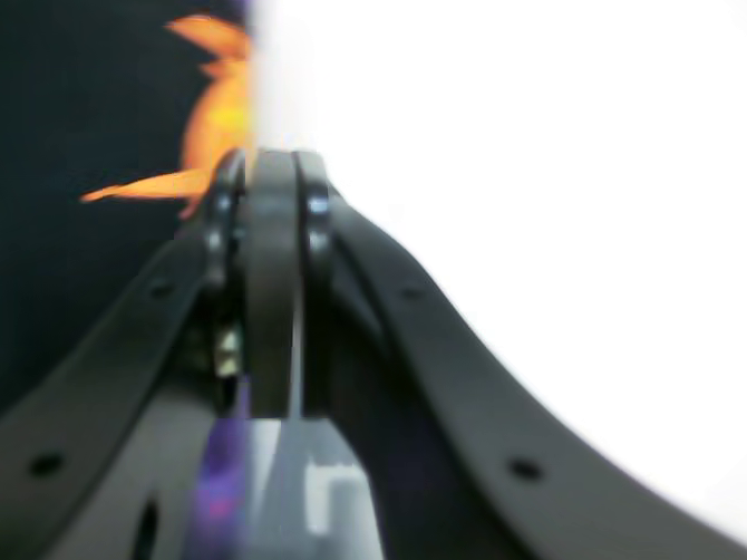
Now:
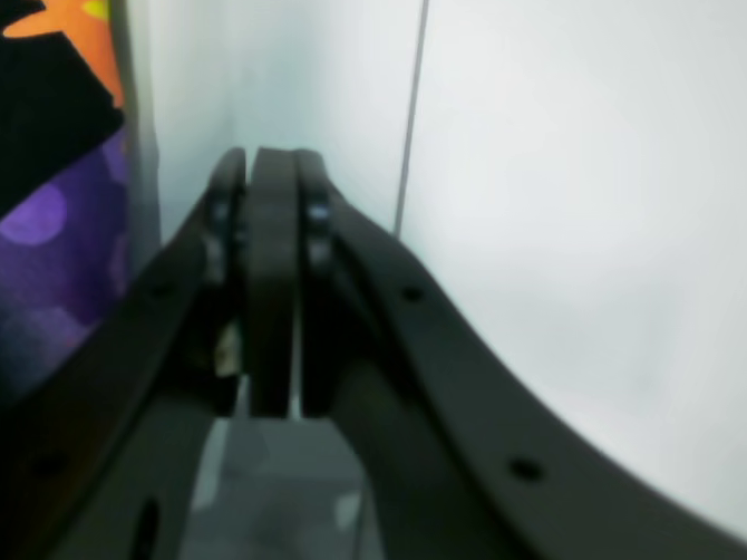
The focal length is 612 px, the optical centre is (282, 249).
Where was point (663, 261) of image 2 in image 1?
[706, 438]
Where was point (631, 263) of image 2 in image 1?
[678, 439]
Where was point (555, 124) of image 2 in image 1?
[604, 315]
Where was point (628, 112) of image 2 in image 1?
[665, 308]
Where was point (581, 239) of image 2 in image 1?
[632, 415]
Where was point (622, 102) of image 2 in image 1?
[660, 300]
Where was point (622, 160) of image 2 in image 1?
[663, 348]
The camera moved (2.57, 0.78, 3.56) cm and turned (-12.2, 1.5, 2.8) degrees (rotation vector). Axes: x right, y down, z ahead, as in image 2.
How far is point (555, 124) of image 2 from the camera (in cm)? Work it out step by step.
Same point in image 1: (604, 315)
Lens distortion: small
Without the rotation = (604, 315) rotated by (12.2, -1.5, -2.8) degrees = (584, 169)
Disparity in y = 169 − 124 = 45 px
Pixels from centre = 169 − 249 = -80 px
Depth = (focal length × move down − pixels from centre × move ahead) / disparity = (612 × 0.78 − (-80) × 3.56) / 45 = (477.36 − (-284.8)) / 45 = 762.16 / 45 = 16.9 cm
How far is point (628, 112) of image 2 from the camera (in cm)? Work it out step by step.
Same point in image 1: (665, 308)
Lens distortion: small
Without the rotation = (665, 308) rotated by (12.2, -1.5, -2.8) degrees = (644, 159)
Disparity in y = 159 − 112 = 47 px
Pixels from centre = 159 − 249 = -90 px
Depth = (focal length × move down − pixels from centre × move ahead) / disparity = (612 × 0.78 − (-90) × 3.56) / 47 = (477.36 − (-320.4)) / 47 = 797.76 / 47 = 17.0 cm
